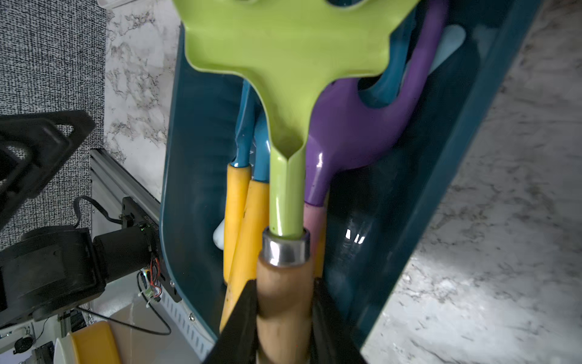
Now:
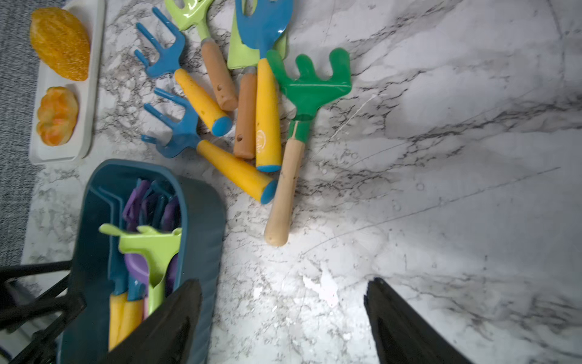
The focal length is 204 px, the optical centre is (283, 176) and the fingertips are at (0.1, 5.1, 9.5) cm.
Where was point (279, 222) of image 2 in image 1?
out of view
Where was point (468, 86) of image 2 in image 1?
out of view
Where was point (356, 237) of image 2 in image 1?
out of view
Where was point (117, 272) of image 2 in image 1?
[242, 133]
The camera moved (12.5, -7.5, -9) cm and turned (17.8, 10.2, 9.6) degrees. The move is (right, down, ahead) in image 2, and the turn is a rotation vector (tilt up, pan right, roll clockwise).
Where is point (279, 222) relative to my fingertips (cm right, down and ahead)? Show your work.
Same point in image 1: out of view, so can't triangulate
Estimated depth ~ 17.6 cm
Right of the camera ~ -0.3 cm
Down from the camera ~ 3.7 cm
Offset = (right, down, depth) - fingertips = (-0.3, 3.7, 17.6) - (0.1, 5.1, 9.5) = (-0.4, -1.4, 8.1) cm
Would closing now pinch that exact spot? no
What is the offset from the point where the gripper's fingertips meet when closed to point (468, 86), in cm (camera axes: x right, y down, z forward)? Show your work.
Same point in image 1: out of view, so can't triangulate
Estimated depth ~ 15.3 cm
Right of the camera ~ 13.9 cm
Down from the camera ~ -6.3 cm
Offset = (right, down, depth) - fingertips = (13.9, -6.3, 15.3) - (0.1, 5.1, 9.5) = (13.8, -11.4, 5.8) cm
Would closing now pinch that exact spot? no
